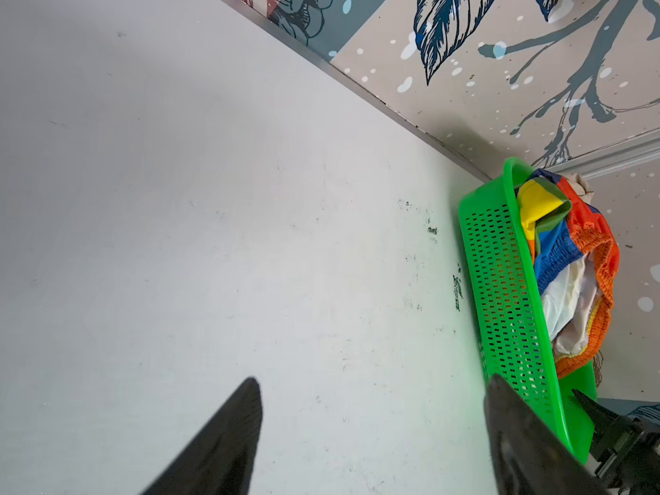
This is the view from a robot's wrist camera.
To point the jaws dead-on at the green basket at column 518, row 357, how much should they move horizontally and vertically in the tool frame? The gripper should go 7.5 in to the right and 10.2 in down.
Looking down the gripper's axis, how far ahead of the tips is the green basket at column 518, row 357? Looks like 8.8 in.
